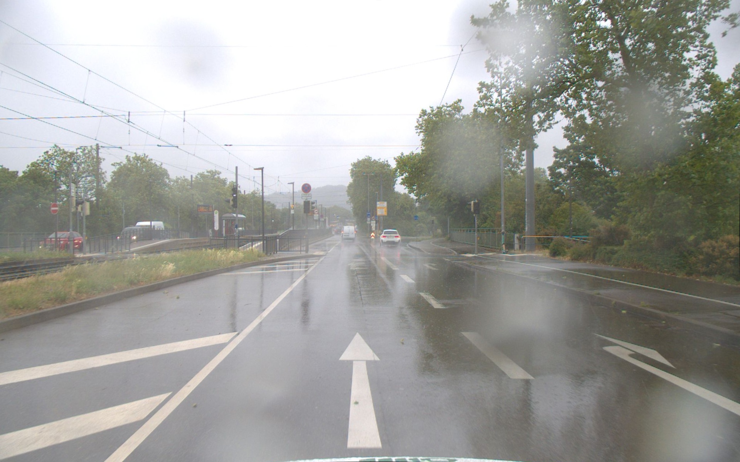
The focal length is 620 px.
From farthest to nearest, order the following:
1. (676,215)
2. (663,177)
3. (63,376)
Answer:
1. (676,215)
2. (663,177)
3. (63,376)

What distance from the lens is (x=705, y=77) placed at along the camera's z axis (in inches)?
751

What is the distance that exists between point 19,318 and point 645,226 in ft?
56.7

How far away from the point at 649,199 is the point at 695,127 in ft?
8.29

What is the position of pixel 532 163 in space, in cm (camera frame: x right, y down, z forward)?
(862, -337, 3418)

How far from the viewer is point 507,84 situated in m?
20.4

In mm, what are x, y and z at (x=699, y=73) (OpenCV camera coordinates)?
(10023, -4549, 19300)

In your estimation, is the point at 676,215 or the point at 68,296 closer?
the point at 68,296

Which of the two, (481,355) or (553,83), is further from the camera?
(553,83)

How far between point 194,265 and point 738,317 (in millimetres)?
14690

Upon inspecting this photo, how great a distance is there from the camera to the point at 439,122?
214ft

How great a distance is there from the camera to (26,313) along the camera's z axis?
32.9 ft

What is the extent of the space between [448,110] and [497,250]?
30.8 meters

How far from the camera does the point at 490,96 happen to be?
66.9 feet

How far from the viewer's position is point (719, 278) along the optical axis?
1583 centimetres

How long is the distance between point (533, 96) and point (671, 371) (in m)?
14.2

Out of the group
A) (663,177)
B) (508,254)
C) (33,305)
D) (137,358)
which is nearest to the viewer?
(137,358)

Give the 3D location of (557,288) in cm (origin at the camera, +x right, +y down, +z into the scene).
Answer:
(479, 154, 1645)

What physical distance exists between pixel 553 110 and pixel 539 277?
479cm

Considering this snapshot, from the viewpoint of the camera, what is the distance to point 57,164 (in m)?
70.3

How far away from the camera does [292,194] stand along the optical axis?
3774 centimetres

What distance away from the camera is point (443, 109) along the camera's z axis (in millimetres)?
68343

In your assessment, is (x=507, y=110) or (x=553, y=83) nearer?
(x=553, y=83)
